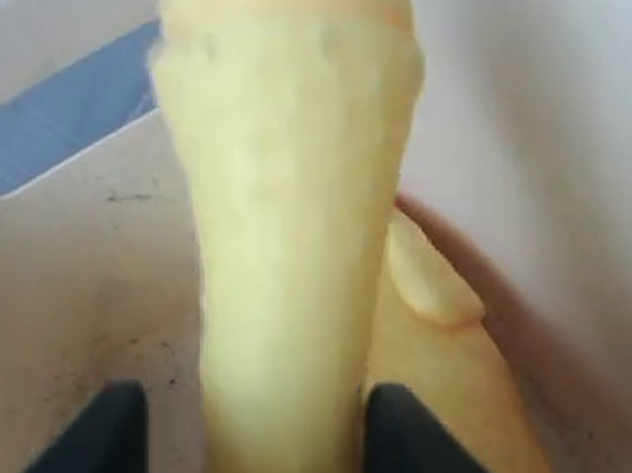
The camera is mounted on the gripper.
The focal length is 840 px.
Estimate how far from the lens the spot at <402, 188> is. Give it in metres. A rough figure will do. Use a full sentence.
The spot at <402, 188> is at a depth of 0.26 metres.

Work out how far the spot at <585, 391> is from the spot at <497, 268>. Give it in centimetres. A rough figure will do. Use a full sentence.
In the real scene, the spot at <585, 391> and the spot at <497, 268> are separated by 4 centimetres, point to point.

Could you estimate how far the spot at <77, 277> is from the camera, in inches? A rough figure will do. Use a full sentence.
The spot at <77, 277> lies at roughly 10 inches from the camera.

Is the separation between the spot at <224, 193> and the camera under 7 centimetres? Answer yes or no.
No

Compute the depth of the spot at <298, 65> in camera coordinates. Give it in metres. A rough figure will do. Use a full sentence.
In camera coordinates, the spot at <298, 65> has a depth of 0.10 metres.

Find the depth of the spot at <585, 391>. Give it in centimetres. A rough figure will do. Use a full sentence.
From where the picture was taken, the spot at <585, 391> is about 23 centimetres away.

